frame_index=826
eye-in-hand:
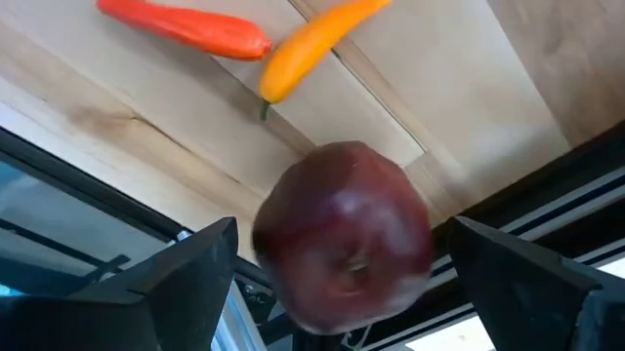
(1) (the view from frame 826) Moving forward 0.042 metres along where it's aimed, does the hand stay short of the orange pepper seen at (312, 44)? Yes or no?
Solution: no
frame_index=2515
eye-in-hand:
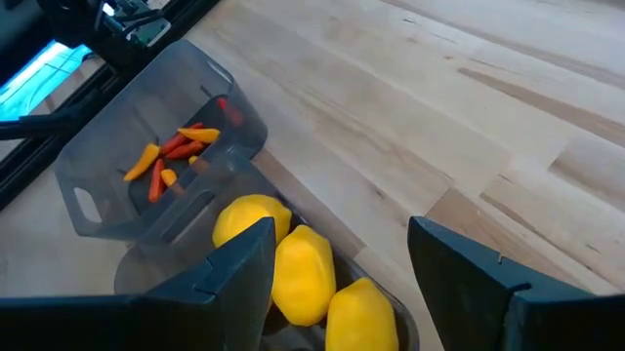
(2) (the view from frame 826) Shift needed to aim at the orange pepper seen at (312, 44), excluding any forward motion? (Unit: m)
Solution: left by 0.013, up by 0.060
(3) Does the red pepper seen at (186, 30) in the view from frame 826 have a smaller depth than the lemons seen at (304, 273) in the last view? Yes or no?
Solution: yes
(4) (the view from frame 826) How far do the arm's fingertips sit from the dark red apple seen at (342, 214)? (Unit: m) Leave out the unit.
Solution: 0.015
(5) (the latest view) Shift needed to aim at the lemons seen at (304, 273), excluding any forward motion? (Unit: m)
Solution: left by 0.021, down by 0.085
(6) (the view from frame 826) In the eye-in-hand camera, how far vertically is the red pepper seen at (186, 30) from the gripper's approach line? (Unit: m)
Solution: up by 0.065
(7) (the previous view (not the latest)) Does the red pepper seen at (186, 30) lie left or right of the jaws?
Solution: left
